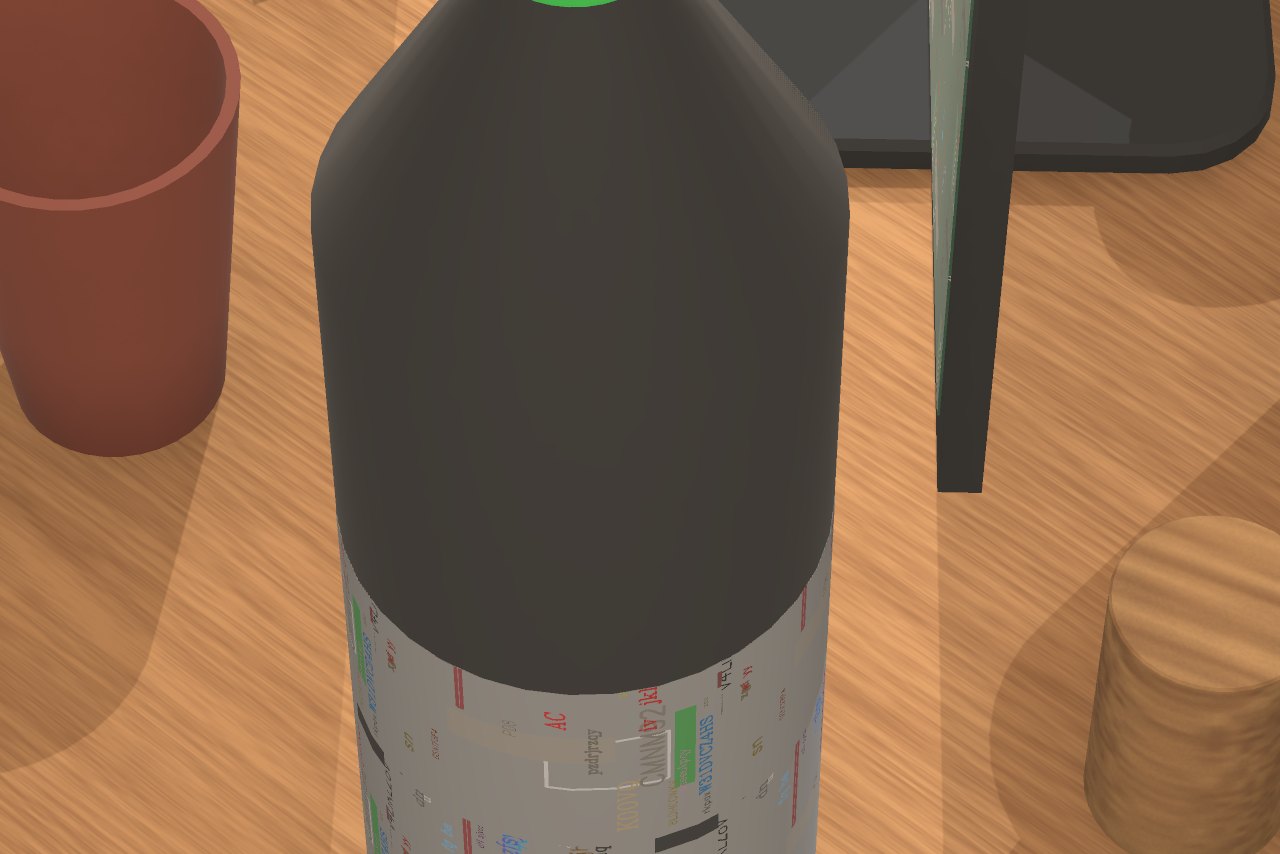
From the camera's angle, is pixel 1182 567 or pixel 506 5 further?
pixel 1182 567

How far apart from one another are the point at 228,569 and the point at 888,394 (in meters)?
0.152

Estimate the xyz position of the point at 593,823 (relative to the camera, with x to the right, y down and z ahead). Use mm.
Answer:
(-8, 70, 805)

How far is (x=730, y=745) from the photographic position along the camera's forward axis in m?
0.799

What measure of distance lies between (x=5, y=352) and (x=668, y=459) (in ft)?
0.971

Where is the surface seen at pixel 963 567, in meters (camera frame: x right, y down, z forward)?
(0.070, 0.030, 0.980)

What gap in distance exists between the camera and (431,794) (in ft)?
2.675

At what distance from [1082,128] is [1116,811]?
0.617 feet

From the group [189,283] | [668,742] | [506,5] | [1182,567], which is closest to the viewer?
[506,5]

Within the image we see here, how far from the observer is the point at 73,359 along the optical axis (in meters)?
0.966

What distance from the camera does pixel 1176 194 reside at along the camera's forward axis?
3.430ft

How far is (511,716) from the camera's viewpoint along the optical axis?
2.562ft

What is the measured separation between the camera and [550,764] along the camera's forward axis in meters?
0.790

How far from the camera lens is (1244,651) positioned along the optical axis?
0.886m

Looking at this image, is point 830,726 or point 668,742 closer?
point 668,742

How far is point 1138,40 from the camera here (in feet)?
3.483

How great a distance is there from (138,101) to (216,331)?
5.3cm

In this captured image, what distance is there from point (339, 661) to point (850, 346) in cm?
14.1

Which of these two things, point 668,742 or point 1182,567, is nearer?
point 668,742

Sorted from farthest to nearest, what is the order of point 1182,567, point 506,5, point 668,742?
point 1182,567, point 668,742, point 506,5

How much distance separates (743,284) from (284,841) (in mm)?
266

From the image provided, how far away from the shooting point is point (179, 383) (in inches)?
38.74

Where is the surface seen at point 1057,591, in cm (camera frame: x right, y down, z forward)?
(9.0, 3.5, 97.7)
